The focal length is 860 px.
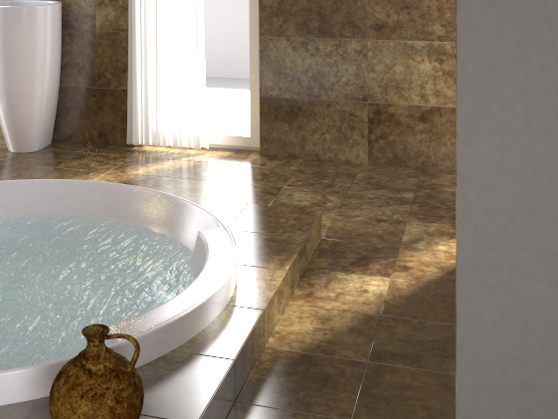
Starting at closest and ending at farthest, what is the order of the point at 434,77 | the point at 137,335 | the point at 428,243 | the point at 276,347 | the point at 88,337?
the point at 88,337
the point at 137,335
the point at 276,347
the point at 428,243
the point at 434,77

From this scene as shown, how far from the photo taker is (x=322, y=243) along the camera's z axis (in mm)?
3923

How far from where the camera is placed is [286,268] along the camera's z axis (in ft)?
11.0

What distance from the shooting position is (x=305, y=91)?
502 cm

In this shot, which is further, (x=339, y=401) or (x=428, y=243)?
(x=428, y=243)

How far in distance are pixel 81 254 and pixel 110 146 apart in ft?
6.38

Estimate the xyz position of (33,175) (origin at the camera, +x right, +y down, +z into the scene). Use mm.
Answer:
(-1350, -172, 4811)

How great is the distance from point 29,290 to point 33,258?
296 millimetres

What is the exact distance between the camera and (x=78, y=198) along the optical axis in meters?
4.00

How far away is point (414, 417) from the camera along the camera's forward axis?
8.84ft

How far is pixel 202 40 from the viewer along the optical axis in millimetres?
5076

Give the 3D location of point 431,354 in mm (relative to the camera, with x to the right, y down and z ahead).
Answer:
(480, 436, 3031)

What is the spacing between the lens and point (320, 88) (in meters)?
5.00

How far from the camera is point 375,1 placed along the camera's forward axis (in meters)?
4.77

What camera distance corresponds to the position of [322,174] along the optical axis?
4877 mm

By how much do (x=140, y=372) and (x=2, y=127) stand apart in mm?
3012

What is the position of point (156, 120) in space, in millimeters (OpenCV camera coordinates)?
(-737, -514, 5248)

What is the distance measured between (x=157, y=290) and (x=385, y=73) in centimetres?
218

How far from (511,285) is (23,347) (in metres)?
2.08

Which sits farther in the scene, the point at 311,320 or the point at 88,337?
the point at 311,320

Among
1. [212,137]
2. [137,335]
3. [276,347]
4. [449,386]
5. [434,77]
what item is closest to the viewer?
[137,335]

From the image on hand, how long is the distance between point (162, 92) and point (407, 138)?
1464 millimetres

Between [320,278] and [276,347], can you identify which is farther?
[320,278]
